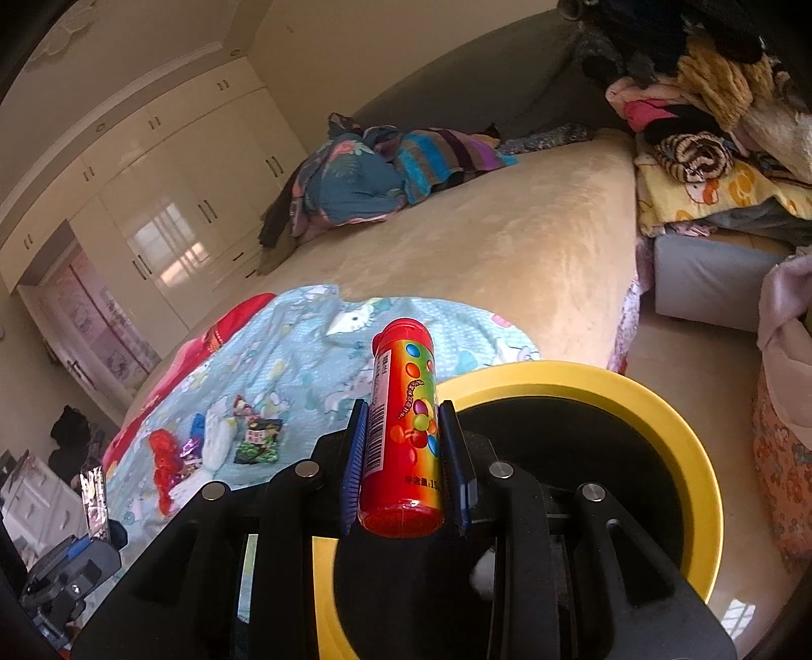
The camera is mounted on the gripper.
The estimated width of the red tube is 2.3cm.
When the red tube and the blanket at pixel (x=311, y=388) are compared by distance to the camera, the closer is the red tube.
